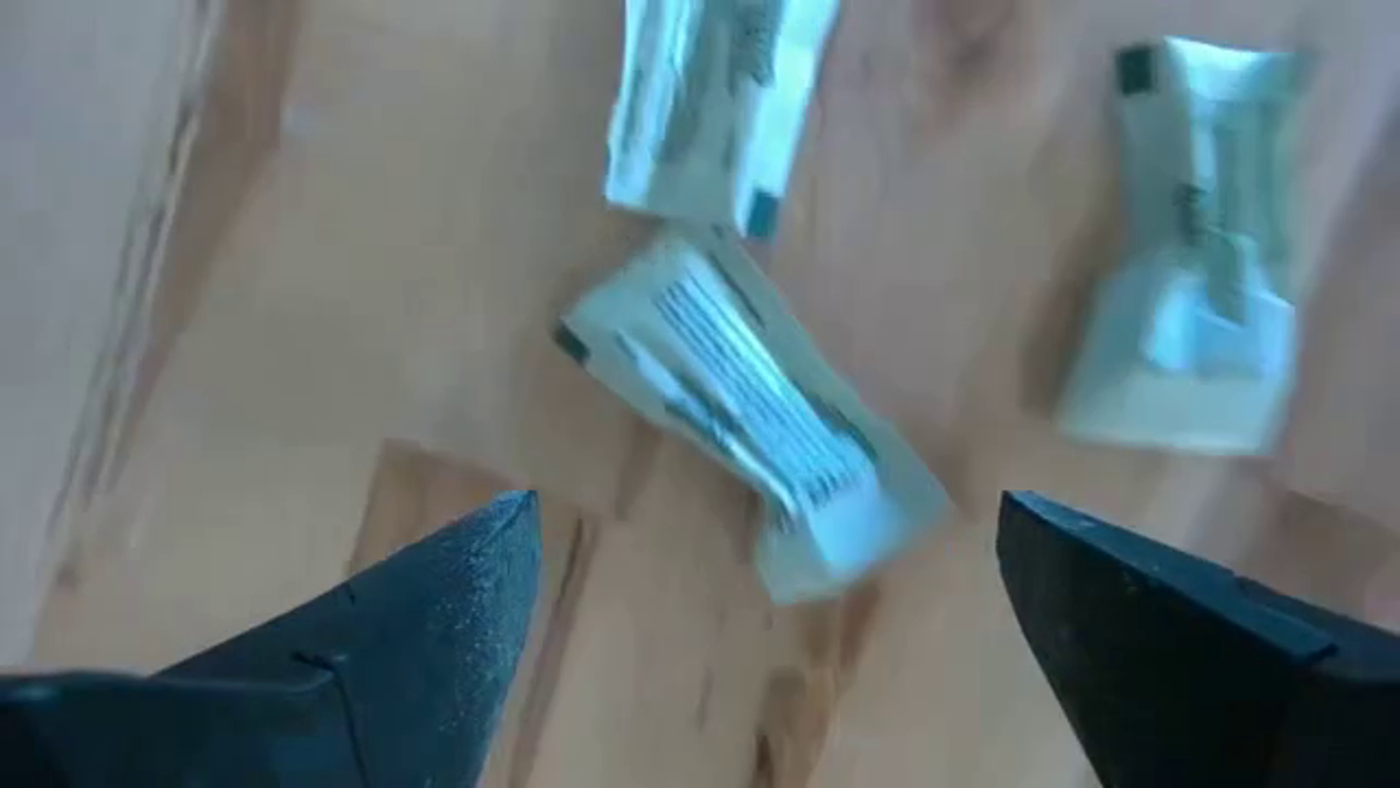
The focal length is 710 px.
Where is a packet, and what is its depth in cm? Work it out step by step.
Pixel: (683, 331)
Opposite edges: (628, 265), (878, 563)
Span in pixels = √((878 − 628)² + (563 − 265)²) = 389 px
Physical span ≈ 6.2 cm
Distance = focal length × physical span ÷ span in pixels = 710 × 6.2 ÷ 389 = 11.3 cm
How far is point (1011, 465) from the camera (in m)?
0.12
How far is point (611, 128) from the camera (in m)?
0.11
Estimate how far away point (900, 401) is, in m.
0.12
